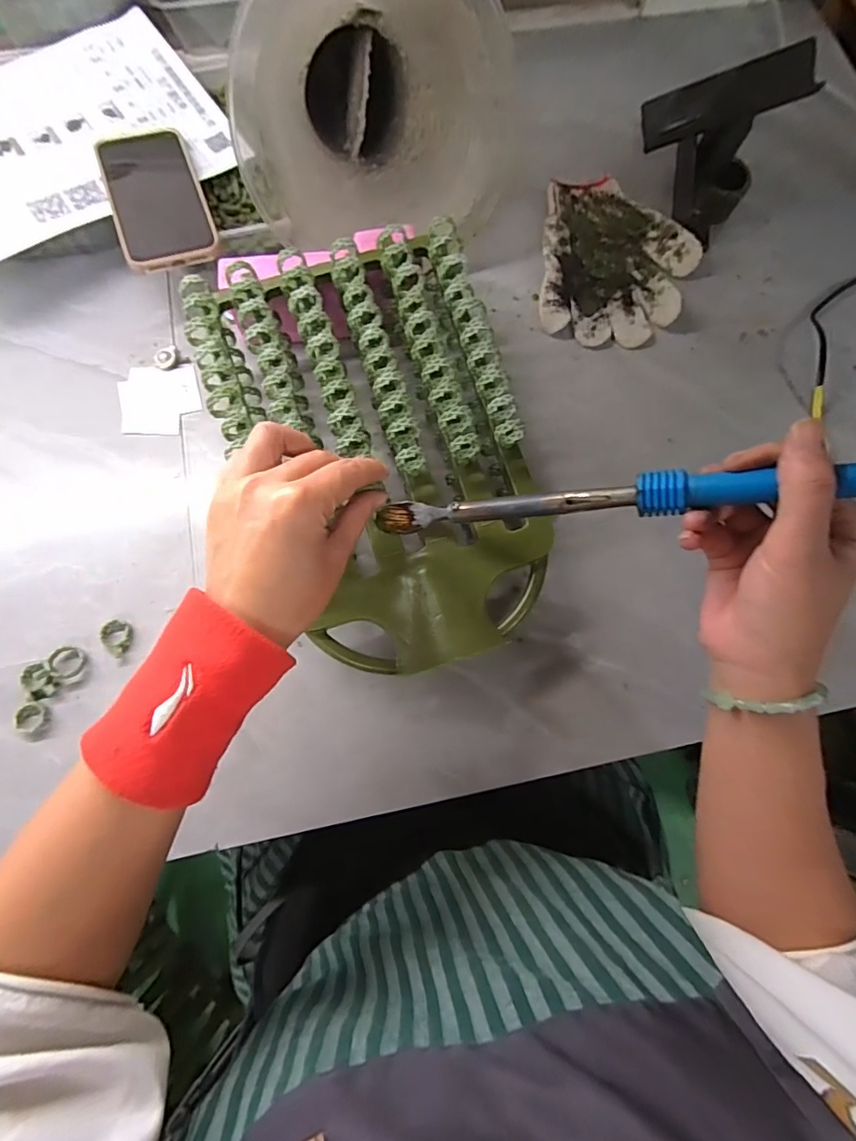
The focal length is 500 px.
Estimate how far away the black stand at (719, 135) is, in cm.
48.4
